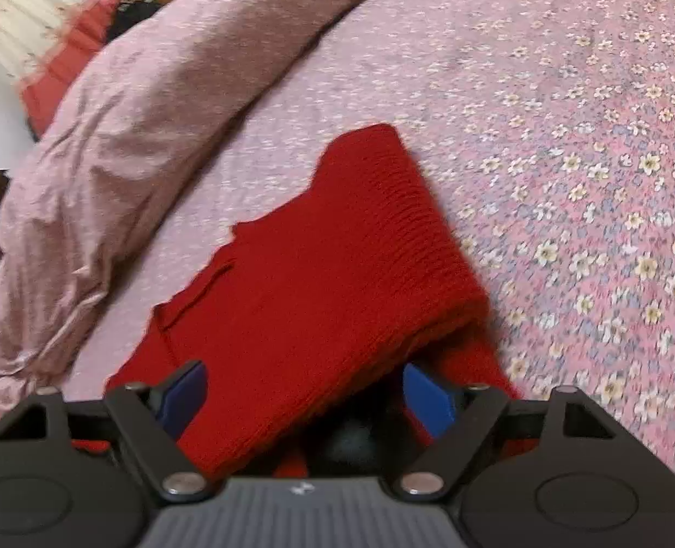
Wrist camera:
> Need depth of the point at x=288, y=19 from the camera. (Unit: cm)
44.7
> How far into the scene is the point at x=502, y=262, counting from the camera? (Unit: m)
0.189
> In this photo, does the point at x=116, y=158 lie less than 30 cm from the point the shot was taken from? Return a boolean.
false
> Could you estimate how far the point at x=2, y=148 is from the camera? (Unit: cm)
170.2
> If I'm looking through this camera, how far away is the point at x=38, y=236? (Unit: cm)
54.5
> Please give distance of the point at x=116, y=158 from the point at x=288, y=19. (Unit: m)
0.306
